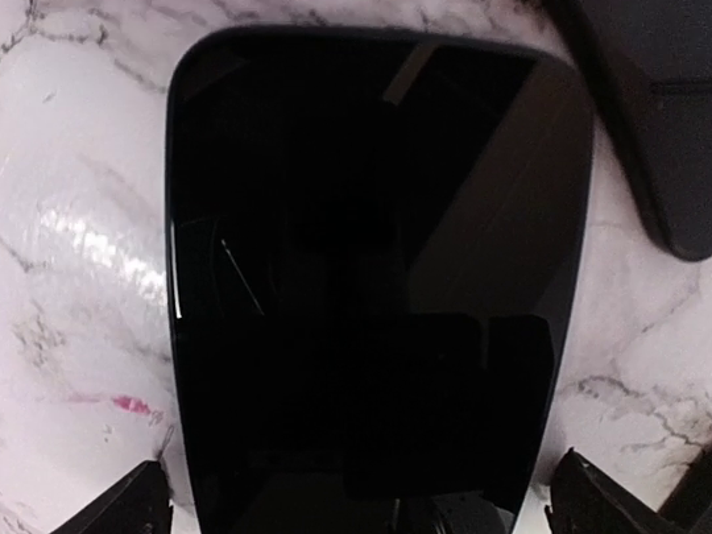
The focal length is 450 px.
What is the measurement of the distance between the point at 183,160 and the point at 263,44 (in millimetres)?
23

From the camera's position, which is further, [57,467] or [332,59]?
[57,467]

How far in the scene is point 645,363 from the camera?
3.44 inches

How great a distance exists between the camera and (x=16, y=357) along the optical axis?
0.282 feet

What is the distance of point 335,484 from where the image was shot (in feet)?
0.29

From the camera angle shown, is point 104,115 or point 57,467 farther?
point 57,467

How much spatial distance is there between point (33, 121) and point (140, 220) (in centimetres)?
3.2

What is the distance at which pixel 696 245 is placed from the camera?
0.07 meters

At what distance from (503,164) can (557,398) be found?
0.05 meters

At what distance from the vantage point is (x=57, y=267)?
0.264 ft

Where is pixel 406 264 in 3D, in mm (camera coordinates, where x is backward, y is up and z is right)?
(-78, 0, 9)

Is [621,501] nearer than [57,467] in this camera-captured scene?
Yes

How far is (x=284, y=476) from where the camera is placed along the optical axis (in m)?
0.09

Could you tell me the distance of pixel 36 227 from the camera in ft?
0.26

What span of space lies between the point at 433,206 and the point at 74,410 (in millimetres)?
92

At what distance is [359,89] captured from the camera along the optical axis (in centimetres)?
7.0

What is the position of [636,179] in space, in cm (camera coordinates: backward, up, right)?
(-7.3, 1.6, 5.2)
